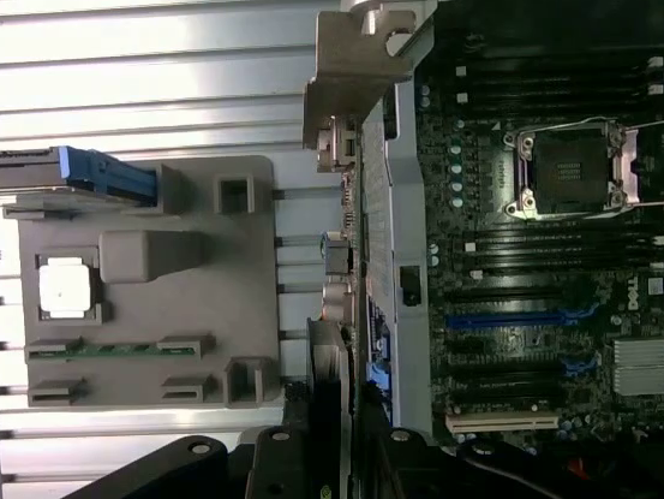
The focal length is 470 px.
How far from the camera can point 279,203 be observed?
1.316 feet

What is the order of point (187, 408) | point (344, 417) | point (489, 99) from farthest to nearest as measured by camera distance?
1. point (187, 408)
2. point (489, 99)
3. point (344, 417)

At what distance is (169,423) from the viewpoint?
1.323ft

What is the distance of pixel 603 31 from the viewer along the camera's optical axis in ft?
1.12

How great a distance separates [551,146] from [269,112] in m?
0.23

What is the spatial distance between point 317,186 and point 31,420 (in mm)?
326

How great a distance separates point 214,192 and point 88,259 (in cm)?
12.5

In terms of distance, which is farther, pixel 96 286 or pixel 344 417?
pixel 96 286

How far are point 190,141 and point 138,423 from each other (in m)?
0.25

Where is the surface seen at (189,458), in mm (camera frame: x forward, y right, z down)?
(92, -28, 42)

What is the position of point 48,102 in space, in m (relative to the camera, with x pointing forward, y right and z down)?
(0.395, -0.244, -0.127)

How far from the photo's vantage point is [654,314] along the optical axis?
0.39 metres

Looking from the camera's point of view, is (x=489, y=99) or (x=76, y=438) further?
(x=76, y=438)

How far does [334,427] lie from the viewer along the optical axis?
0.13 meters

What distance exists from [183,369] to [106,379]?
6.8cm

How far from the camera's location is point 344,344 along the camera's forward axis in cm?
14.2

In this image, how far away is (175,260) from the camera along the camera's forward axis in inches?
12.56

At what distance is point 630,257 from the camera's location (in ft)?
1.26

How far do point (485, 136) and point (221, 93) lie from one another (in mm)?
219

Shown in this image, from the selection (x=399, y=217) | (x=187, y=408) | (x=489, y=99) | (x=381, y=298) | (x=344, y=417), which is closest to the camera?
(x=344, y=417)

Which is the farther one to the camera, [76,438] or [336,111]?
[76,438]

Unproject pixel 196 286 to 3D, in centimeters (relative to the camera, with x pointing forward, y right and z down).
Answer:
(39.5, -11.5, 3.1)

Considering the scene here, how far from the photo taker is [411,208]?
23.2cm
